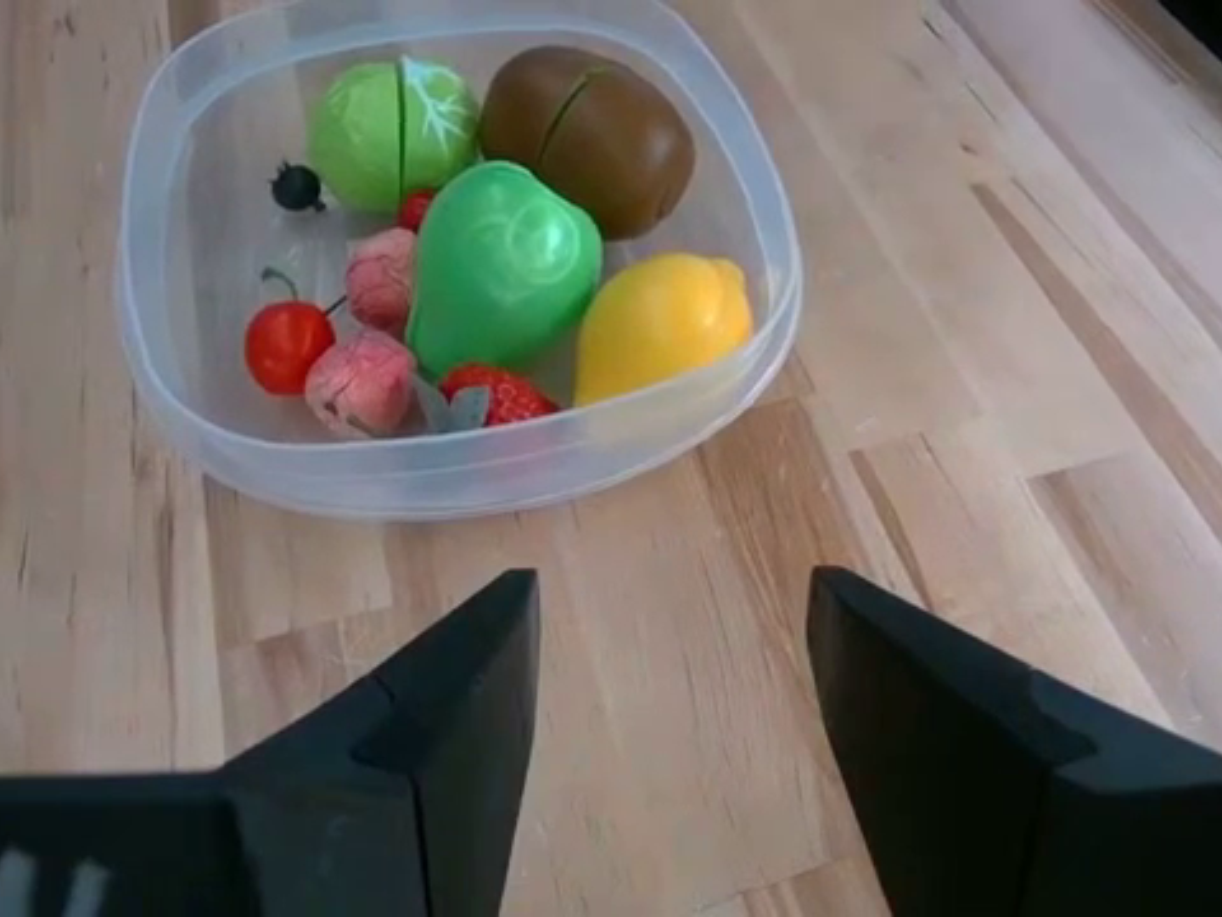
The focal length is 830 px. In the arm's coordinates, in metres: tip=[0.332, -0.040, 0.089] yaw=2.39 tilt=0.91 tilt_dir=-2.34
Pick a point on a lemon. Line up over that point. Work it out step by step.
Lemon: pixel (663, 322)
Where the gripper would land: (644, 767)
Error right in the image ≈ 0.005 m
Error up in the image ≈ 0.102 m
Image right, in the arm's axes = (cos(yaw), sin(yaw)) = (cos(2.39), sin(2.39)) = (-0.731, 0.683)
Image up, in the arm's axes = (-sin(yaw), cos(yaw)) = (-0.683, -0.731)
Move = error right * image right + error up * image up = 0.005 * (-0.731, 0.683) + 0.102 * (-0.683, -0.731) = (-0.073, -0.071) m
Goal = tip + move = (0.332, -0.040) + (-0.073, -0.071) = (0.259, -0.111) m
Distance to move = sqrt((-0.073)^2 + (-0.071)^2) = 0.102 m
Lined up to begin with (within 0.02 m)? 0.102 >= 0.02, so no
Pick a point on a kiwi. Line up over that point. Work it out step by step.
Kiwi: pixel (591, 133)
Where the gripper would land: (644, 767)
Error right in the image ≈ -0.014 m
Error up in the image ≈ 0.158 m
Image right, in the arm's axes = (cos(yaw), sin(yaw)) = (cos(2.39), sin(2.39)) = (-0.731, 0.683)
Image up, in the arm's axes = (-sin(yaw), cos(yaw)) = (-0.683, -0.731)
Move = error right * image right + error up * image up = -0.014 * (-0.731, 0.683) + 0.158 * (-0.683, -0.731) = (-0.098, -0.125) m
Goal = tip + move = (0.332, -0.040) + (-0.098, -0.125) = (0.234, -0.165) m
Distance to move = sqrt((-0.098)^2 + (-0.125)^2) = 0.159 m
Lined up to begin with (within 0.02 m)? 0.159 >= 0.02, so no
